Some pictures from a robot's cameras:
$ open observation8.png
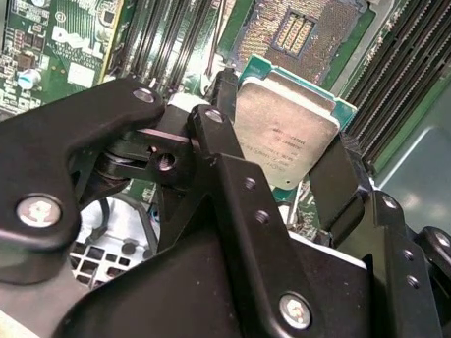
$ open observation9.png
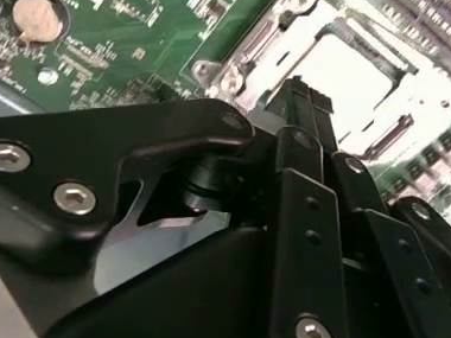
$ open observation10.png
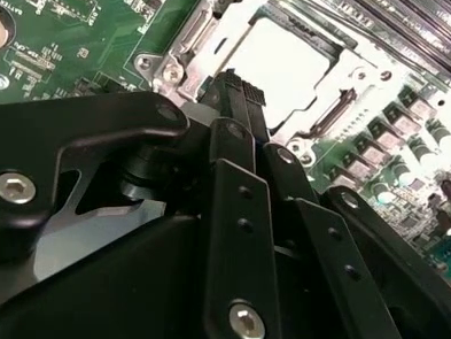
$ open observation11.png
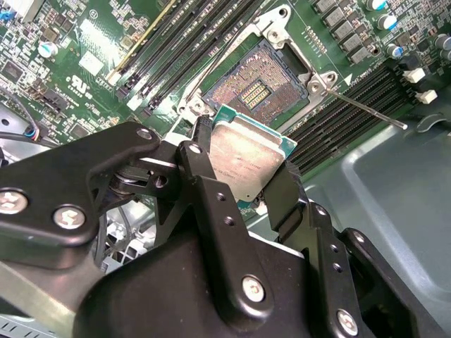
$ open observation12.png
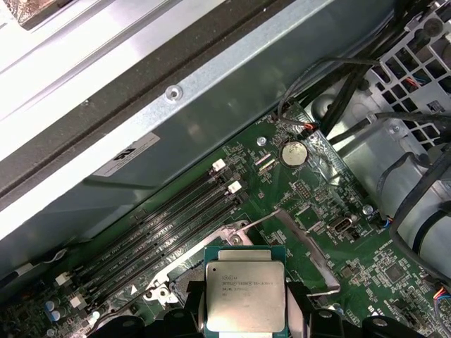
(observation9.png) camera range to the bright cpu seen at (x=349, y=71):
19 cm.
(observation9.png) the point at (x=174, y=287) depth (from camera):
7 cm.
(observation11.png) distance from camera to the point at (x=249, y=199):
16 cm.
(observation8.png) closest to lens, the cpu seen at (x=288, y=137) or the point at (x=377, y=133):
The cpu seen at (x=288, y=137).
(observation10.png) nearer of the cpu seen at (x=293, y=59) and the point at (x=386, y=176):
The cpu seen at (x=293, y=59).
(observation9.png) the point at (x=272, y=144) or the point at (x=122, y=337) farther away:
The point at (x=272, y=144).
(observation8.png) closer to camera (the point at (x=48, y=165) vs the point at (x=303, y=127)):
The point at (x=48, y=165).
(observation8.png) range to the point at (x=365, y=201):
12 cm.
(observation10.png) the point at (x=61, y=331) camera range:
6 cm.
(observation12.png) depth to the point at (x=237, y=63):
8 cm.
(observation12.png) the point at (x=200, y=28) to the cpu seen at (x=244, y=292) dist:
13 cm.
